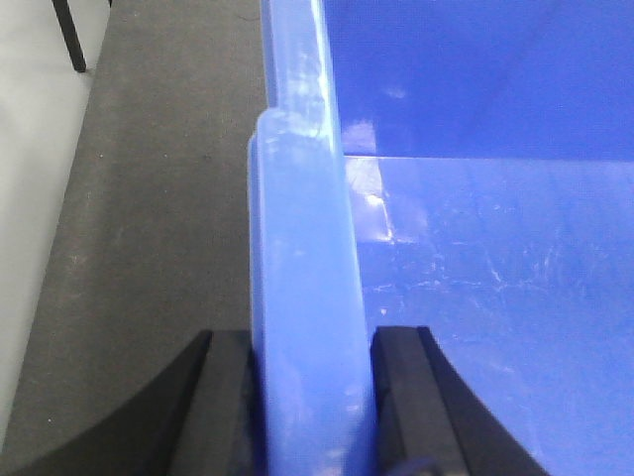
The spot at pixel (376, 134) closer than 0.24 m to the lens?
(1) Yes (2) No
(2) No

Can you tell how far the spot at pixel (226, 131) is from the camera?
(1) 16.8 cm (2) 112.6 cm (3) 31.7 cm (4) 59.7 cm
(4) 59.7 cm

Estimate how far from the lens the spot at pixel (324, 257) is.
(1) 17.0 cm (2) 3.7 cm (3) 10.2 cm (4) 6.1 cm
(3) 10.2 cm

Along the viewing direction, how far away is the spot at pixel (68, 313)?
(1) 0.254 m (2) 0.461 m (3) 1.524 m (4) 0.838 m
(2) 0.461 m

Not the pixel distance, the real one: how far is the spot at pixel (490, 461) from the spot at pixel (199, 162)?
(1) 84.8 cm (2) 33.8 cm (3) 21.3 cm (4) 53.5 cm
(4) 53.5 cm

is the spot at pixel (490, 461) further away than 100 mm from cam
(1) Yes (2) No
(2) No

